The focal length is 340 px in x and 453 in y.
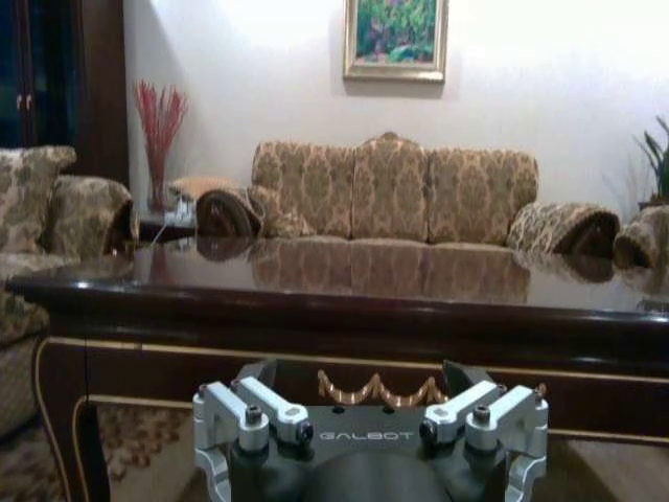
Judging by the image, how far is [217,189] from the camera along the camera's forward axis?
6.331 ft

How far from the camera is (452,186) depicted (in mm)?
2385

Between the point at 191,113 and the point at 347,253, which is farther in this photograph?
the point at 191,113

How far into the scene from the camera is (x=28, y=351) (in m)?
1.123

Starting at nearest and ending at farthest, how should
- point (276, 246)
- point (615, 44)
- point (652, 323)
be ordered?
point (652, 323)
point (276, 246)
point (615, 44)

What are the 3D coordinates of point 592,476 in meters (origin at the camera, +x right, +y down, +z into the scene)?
(0.819, 0.531, 1.081)

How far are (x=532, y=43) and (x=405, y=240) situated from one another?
1584mm

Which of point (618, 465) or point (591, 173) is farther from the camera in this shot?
point (591, 173)

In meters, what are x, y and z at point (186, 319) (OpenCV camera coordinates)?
(-0.308, 0.096, 0.690)

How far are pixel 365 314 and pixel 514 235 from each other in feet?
6.382

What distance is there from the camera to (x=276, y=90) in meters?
2.750

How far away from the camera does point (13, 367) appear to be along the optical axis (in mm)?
1095

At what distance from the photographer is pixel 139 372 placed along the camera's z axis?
715 millimetres

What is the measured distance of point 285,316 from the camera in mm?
664

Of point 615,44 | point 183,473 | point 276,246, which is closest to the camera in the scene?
point 183,473

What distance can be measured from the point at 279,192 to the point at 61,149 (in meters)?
1.277

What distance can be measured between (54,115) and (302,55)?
6.102 ft

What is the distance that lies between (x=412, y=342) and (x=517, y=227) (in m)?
1.916

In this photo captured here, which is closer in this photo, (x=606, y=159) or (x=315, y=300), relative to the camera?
(x=315, y=300)

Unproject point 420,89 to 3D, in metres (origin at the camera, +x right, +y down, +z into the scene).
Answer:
(0.657, -0.990, 2.679)

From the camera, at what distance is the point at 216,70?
108.82 inches

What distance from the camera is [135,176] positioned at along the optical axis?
2.914 meters

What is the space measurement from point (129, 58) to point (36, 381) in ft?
9.073
